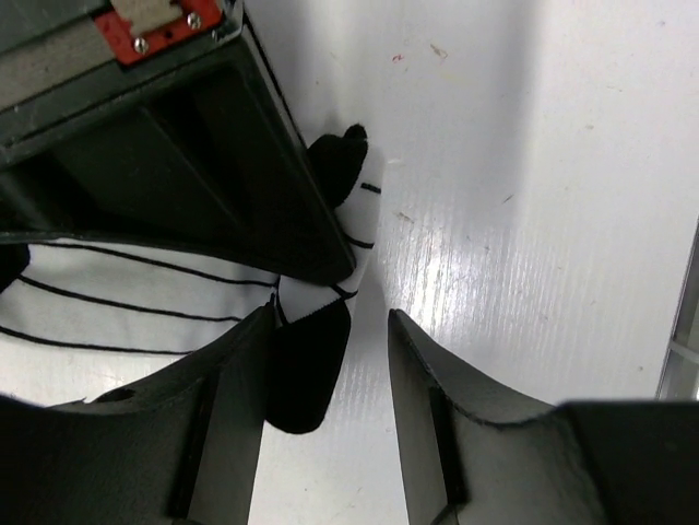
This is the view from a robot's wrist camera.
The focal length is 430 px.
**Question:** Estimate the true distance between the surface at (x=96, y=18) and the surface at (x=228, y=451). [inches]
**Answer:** 3.4 inches

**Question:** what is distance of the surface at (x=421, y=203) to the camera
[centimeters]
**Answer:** 16.0 centimeters

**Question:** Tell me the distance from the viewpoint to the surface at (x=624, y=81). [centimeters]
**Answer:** 15.4 centimeters

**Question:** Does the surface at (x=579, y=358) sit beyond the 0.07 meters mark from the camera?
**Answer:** yes

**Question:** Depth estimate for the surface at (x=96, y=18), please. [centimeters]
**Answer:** 7.0 centimeters

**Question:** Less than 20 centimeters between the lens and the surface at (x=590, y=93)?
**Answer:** yes

